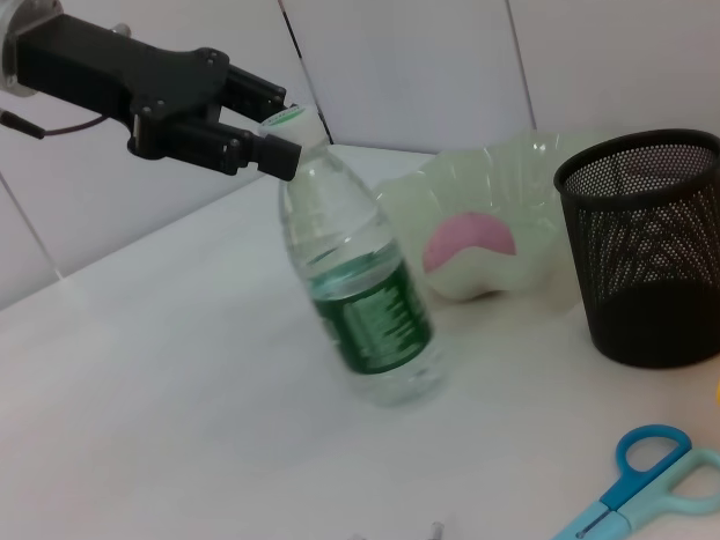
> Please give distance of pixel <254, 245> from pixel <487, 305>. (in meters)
Straight line: 0.331 m.
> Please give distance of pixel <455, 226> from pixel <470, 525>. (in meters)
Straight line: 0.222 m.
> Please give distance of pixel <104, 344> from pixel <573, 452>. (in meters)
Straight line: 0.447 m.
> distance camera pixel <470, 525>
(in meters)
Its depth is about 0.321 m.
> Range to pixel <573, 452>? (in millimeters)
The depth is 340 mm.
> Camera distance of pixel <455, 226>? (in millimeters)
It's roughly 486 mm from the lens.
